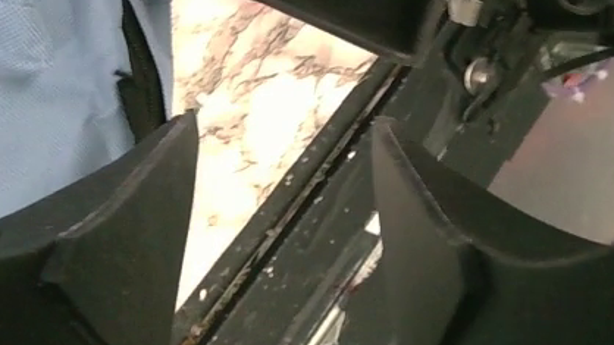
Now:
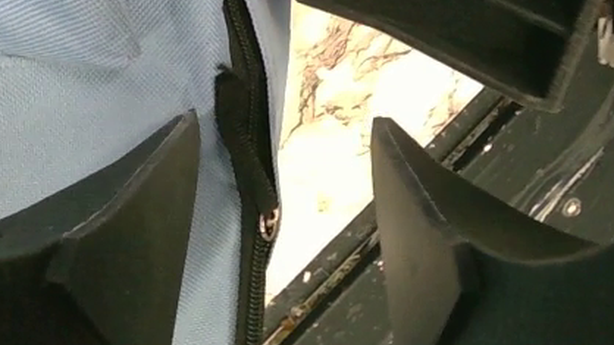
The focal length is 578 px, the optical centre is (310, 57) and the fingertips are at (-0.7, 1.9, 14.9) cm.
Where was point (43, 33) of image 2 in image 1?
out of view
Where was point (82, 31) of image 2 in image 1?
[6, 41]
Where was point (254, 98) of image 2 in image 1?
[153, 102]
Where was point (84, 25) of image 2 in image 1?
[8, 35]
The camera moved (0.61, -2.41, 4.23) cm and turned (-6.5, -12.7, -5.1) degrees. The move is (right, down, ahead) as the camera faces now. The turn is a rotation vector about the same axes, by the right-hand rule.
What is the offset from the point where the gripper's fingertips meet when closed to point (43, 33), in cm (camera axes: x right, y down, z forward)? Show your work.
Match in image 1: out of view, so can't triangulate
Estimated depth ≈ 13.9 cm
Right of the camera = (x − centre x) × depth ÷ focal length = (43 − 310) × 13.9 ÷ 578 = -6.4 cm
Down from the camera = (y − centre y) × depth ÷ focal length = (33 − 57) × 13.9 ÷ 578 = -0.6 cm
From the fingertips = (right, down, depth) − fingertips = (-6.4, -0.6, 13.9) − (-0.7, 1.9, 14.9) = (-5.7, -2.5, -1.0) cm
Between the fingers? no
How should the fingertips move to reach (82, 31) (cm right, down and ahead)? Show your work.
Match in image 1: (6, 41)
Lens distortion: small
Corrected for the turn = (6, 41) rotated by (6.5, 12.7, 5.1) degrees = (157, -41)
Parallax in x = 157 − 82 = 75 px
Pixels from centre = 157 − 310 = -153 px
Depth = (focal length × move right − pixels from centre × move ahead) ÷ parallax = (578 × 0.61 − (-153) × 4.23) ÷ 75 = (352.58 − (-647.19)) ÷ 75 = 999.77 ÷ 75 = 13.3 cm
Right of the camera = (x − centre x) × depth ÷ focal length = (82 − 310) × 13.3 ÷ 578 = -5.2 cm
Down from the camera = (y − centre y) × depth ÷ focal length = (31 − 57) × 13.3 ÷ 578 = -0.6 cm
From the fingertips = (right, down, depth) − fingertips = (-5.2, -0.6, 13.3) − (-0.7, 1.9, 14.9) = (-4.5, -2.5, -1.6) cm
Between the fingers? no
